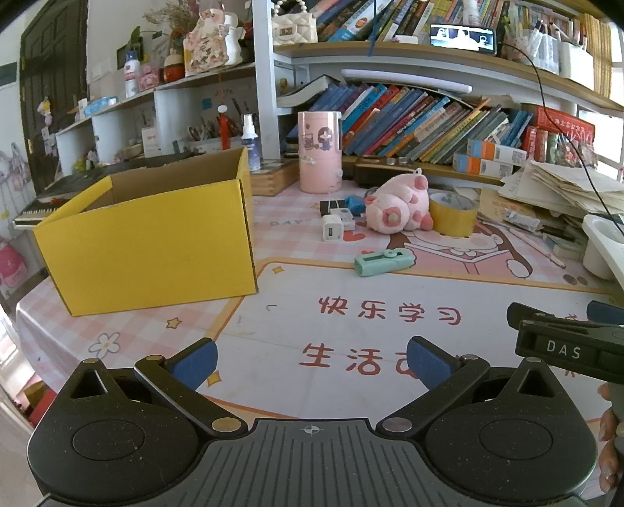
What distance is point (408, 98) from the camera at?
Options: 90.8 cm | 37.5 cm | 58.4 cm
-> 58.4 cm
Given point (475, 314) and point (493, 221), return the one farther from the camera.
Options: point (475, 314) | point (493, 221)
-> point (493, 221)
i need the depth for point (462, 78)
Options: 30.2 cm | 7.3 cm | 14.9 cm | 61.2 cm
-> 61.2 cm
